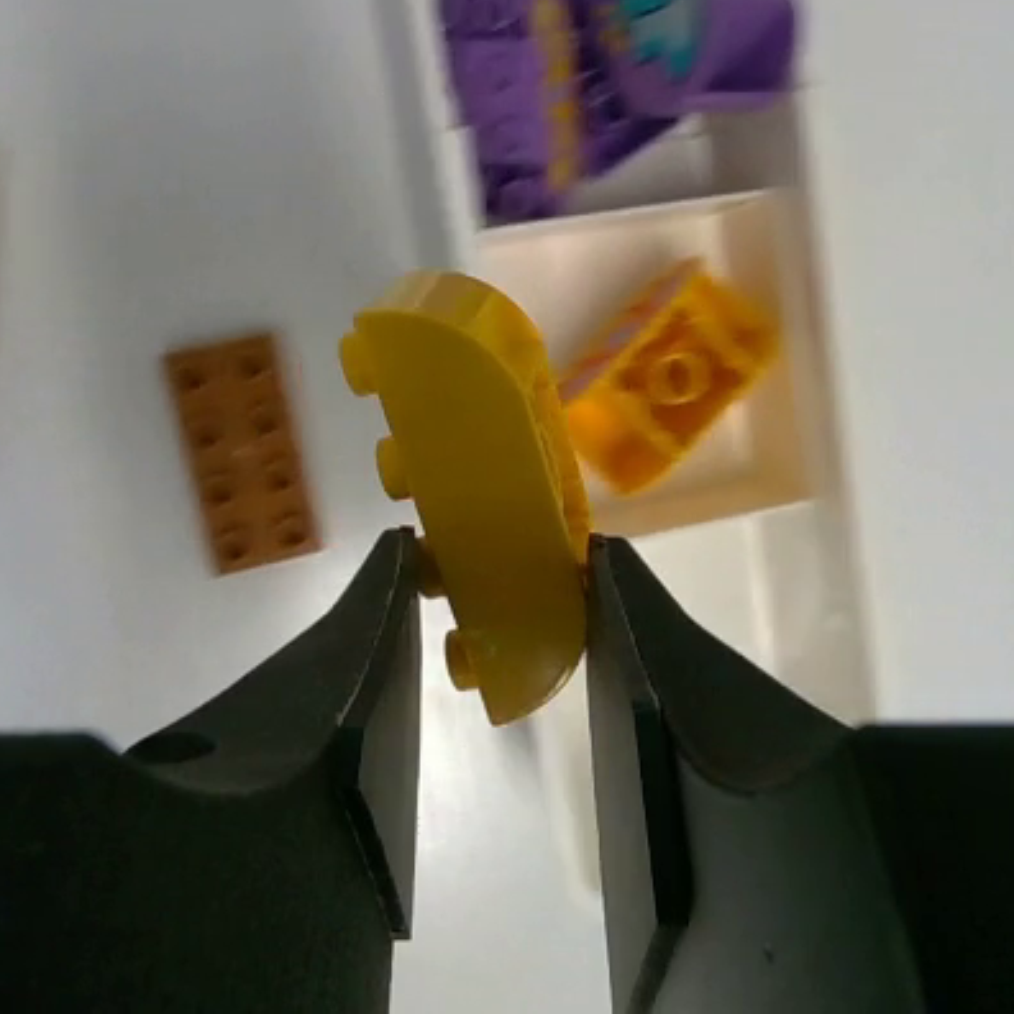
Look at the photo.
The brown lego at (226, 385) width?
1.1 inches.
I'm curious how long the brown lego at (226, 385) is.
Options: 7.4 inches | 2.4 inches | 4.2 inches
2.4 inches
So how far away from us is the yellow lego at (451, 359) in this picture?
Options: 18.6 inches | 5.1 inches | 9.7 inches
5.1 inches
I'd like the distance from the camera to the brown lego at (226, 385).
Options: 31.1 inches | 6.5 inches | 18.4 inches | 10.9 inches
10.9 inches
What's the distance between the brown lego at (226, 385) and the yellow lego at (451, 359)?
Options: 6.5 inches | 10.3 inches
6.5 inches
